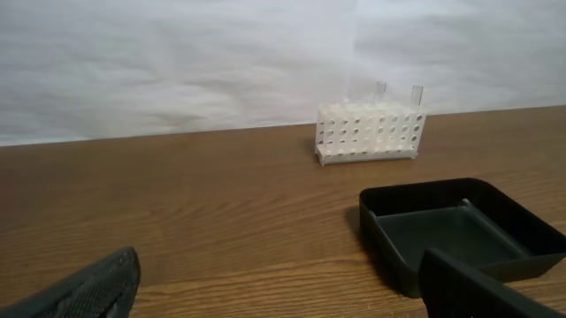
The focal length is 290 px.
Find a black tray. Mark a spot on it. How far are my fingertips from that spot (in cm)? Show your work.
Where the fingertips would meet: pixel (278, 265), depth ≈ 9.7 cm
Black tray: pixel (455, 215), depth ≈ 37.9 cm
Ahead = object depth − fingertip depth = 37.9 − 9.7 = 28.2 cm
Right of the fingertips ≈ 23.6 cm
Down from the fingertips ≈ 3.9 cm
Total distance = √(ahead² + right² + down²) = √(28.2² + 23.6² + 3.9²) = 37.0 cm
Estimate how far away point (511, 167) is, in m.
0.49
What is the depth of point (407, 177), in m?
0.47
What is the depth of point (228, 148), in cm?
55.4
